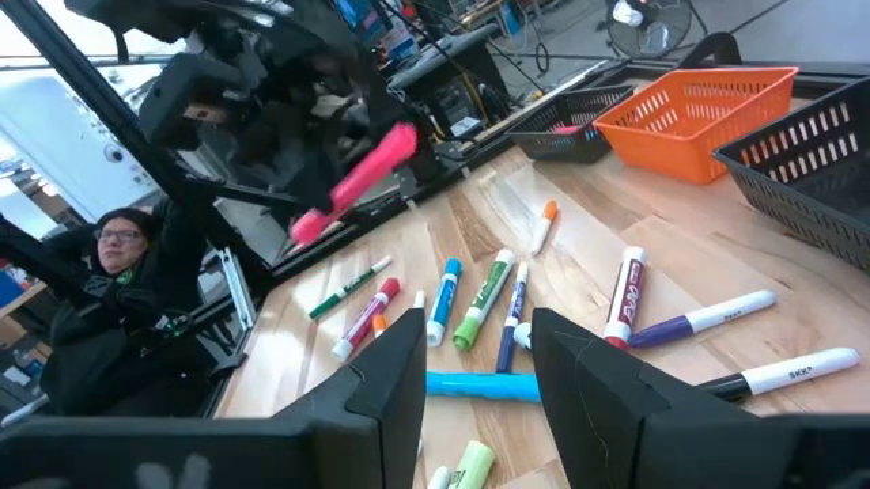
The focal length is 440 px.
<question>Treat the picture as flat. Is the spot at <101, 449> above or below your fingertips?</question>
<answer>below</answer>
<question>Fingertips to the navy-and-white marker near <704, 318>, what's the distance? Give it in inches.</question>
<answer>8.9</answer>
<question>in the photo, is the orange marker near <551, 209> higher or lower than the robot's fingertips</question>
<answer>higher</answer>
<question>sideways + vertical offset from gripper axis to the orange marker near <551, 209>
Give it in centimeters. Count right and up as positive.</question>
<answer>[11.4, -7.7]</answer>
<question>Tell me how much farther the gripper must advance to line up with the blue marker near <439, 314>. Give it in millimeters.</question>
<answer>276</answer>
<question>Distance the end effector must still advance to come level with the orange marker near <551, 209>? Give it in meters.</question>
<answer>0.371</answer>
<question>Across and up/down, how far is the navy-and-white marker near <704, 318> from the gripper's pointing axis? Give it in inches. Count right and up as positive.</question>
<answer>[6.1, -3.2]</answer>
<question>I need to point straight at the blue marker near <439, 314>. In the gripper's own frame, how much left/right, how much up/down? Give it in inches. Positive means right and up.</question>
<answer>[-0.3, -6.1]</answer>
